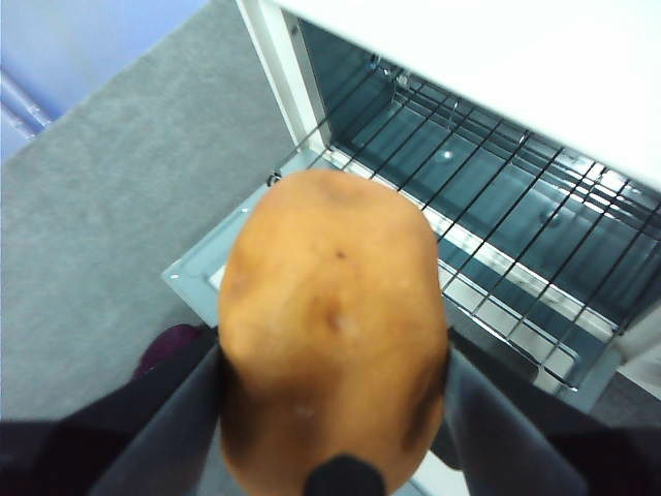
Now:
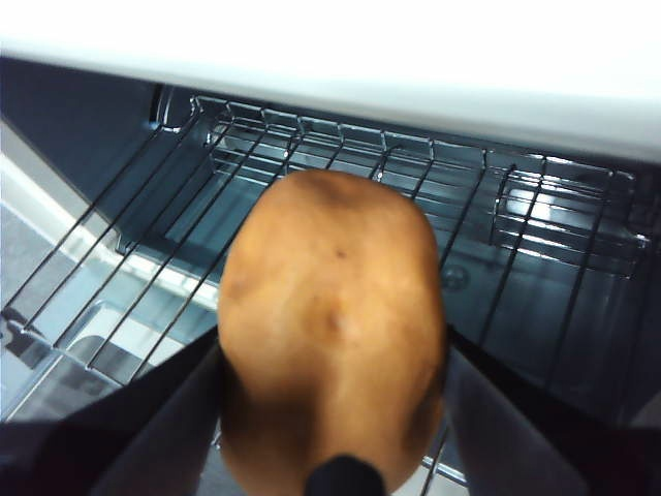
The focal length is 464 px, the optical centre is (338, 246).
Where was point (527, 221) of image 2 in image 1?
[616, 196]
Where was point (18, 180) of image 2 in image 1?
[301, 90]
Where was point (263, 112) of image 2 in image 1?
hidden
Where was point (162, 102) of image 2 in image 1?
hidden
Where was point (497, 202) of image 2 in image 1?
[599, 177]
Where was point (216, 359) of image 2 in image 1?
on the gripper
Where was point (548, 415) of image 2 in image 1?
on the gripper
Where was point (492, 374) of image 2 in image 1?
on the gripper
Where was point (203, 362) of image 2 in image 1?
on the gripper
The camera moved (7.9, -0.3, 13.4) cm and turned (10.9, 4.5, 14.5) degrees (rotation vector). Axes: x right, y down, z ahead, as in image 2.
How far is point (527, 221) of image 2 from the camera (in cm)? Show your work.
Match in image 1: (616, 196)
Lens distortion: small
Without the rotation = (616, 196) rotated by (-10.9, -4.5, -14.5) degrees = (556, 224)
Parallax in x = 556 − 527 = 29 px
Pixels from centre = 556 − 338 = 218 px
Depth = (focal length × move right − pixels from centre × move ahead) ÷ parallax = (464 × 7.9 − 218 × 13.4) ÷ 29 = (3665.6 − 2921.2) ÷ 29 = 744.4 ÷ 29 = 25.7 cm
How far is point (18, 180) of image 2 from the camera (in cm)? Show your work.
Match in image 1: (301, 90)
Lens distortion: small
Without the rotation = (301, 90) rotated by (-10.9, -4.5, -14.5) degrees = (241, 199)
Parallax in x = 241 − 18 = 223 px
Pixels from centre = 241 − 338 = -97 px
Depth = (focal length × move right − pixels from centre × move ahead) ÷ parallax = (464 × 7.9 − (-97) × 13.4) ÷ 223 = (3665.6 − (-1299.8)) ÷ 223 = 4965.4 ÷ 223 = 22.3 cm
